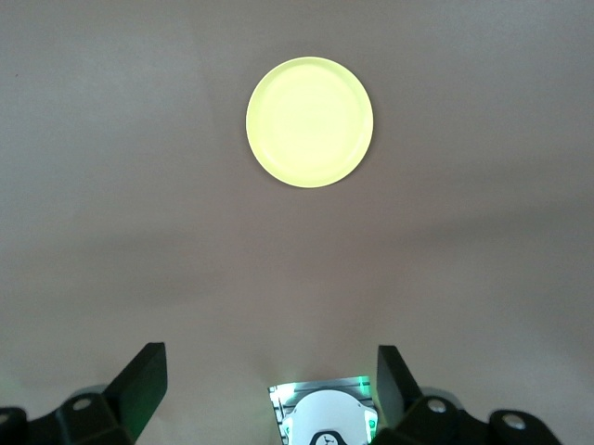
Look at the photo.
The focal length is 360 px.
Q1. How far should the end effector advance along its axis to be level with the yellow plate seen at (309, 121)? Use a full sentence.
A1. The forward distance from the fingertips along the approach axis to the yellow plate is 39 cm.

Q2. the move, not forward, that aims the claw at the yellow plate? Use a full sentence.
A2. To point right at the yellow plate, I need to shift 3 cm right and 17 cm up.

